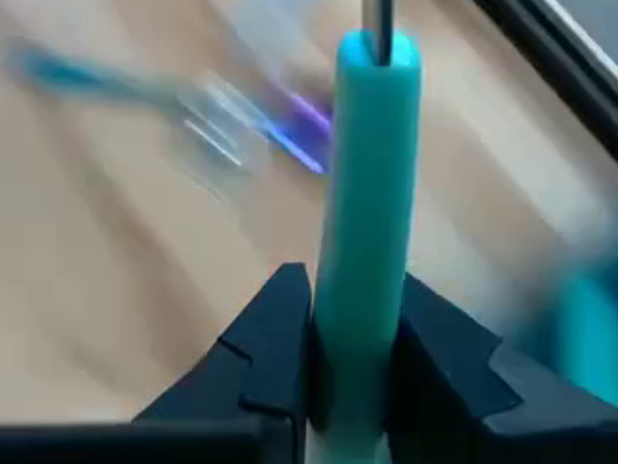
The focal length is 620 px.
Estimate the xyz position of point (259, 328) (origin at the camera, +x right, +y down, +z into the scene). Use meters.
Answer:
(-0.006, 0.012, 0.080)

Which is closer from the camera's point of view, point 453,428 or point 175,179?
point 453,428

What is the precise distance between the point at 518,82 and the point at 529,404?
0.303 meters

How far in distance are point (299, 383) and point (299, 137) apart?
0.260m

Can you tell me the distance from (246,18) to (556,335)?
9.06 inches

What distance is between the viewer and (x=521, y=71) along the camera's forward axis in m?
0.338

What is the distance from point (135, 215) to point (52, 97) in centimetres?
8.3

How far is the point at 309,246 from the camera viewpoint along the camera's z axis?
0.305 metres

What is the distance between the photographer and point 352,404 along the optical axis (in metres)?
0.082

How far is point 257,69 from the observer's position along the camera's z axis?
332 mm

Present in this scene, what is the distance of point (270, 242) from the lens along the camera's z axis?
0.304 meters

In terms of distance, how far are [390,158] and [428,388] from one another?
1.10 inches

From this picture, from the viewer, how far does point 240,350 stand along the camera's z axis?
73 mm

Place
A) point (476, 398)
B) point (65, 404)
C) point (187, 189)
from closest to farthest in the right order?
point (476, 398), point (65, 404), point (187, 189)

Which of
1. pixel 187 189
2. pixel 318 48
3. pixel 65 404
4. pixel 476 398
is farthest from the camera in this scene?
pixel 318 48

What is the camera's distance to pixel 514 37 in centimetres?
34.4

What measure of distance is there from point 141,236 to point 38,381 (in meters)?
0.079

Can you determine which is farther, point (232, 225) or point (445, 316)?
point (232, 225)

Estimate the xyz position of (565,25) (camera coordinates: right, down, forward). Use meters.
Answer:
(0.140, -0.112, 0.334)

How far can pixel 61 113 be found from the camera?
321 millimetres

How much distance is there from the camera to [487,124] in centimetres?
32.8

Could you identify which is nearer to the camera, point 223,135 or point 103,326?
point 103,326

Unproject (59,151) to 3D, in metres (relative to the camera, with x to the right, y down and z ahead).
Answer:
(-0.128, -0.042, 0.315)
